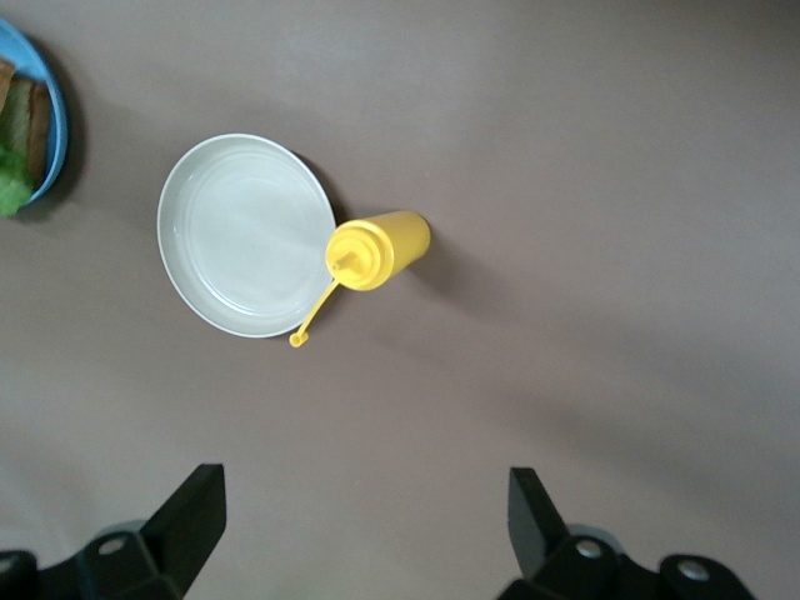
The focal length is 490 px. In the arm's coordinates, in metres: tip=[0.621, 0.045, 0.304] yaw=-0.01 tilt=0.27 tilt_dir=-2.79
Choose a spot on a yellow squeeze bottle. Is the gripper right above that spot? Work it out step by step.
Yellow squeeze bottle: at (370, 249)
Where the gripper would land: (471, 298)
Error right in the image ≈ -0.050 m
Error up in the image ≈ 0.062 m
Image right, in the arm's axes = (cos(yaw), sin(yaw)) = (cos(-0.01), sin(-0.01)) = (1.000, -0.010)
Image up, in the arm's axes = (-sin(yaw), cos(yaw)) = (0.010, 1.000)
Move = error right × image right + error up × image up = -0.050 × (1.000, -0.010) + 0.062 × (0.010, 1.000) = (-0.049, 0.062) m
Goal = tip + move = (0.621, 0.045) + (-0.049, 0.062) = (0.572, 0.107) m
Length of the move = √((-0.049)² + 0.062²) = 0.079 m
Lined up (within 0.02 m)? 0.079 ≥ 0.02, so no
